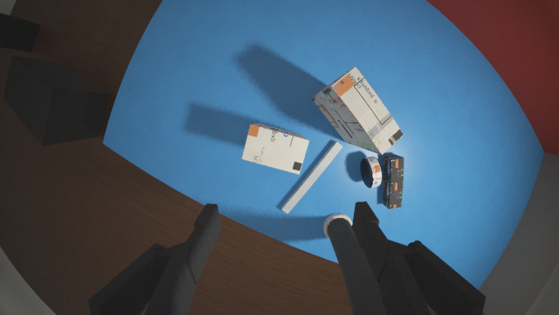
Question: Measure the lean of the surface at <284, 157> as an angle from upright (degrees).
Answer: 90

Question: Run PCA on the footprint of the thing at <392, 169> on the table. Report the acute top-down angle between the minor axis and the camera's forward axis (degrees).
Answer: 85

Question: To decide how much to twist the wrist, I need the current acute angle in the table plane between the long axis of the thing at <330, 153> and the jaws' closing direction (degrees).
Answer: 51

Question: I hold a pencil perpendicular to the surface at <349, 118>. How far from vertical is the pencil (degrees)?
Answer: 90

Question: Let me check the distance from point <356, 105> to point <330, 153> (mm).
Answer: 239

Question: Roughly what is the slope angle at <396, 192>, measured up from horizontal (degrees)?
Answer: 0

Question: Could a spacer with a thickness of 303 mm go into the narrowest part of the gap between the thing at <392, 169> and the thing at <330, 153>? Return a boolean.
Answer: false

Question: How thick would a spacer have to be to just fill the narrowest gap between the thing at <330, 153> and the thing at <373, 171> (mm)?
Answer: 66

